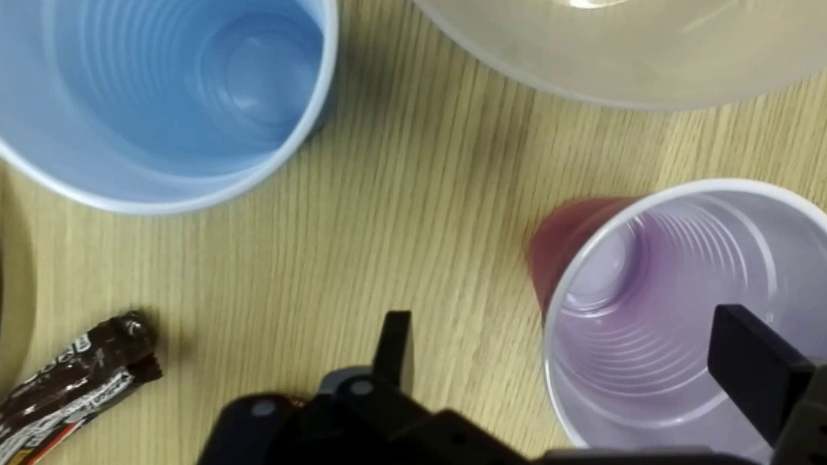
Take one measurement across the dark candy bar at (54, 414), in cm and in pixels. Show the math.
Physical size ≈ 3.2 cm
Opposite edges: (28, 378), (69, 434)
Apparent size = √((69 − 28)² + (434 − 378)²) = 69 px
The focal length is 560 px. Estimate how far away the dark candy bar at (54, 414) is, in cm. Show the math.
Distance = focal length × physical size / apparent size = 560 × 3.2 / 69 = 26.0 cm
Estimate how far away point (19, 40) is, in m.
0.138
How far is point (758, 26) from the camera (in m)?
0.209
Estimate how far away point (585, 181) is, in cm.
26.4
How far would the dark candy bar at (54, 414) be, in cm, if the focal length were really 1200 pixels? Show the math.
Distance = focal length × physical size / apparent size = 1200 × 3.2 / 69 = 55.7 cm
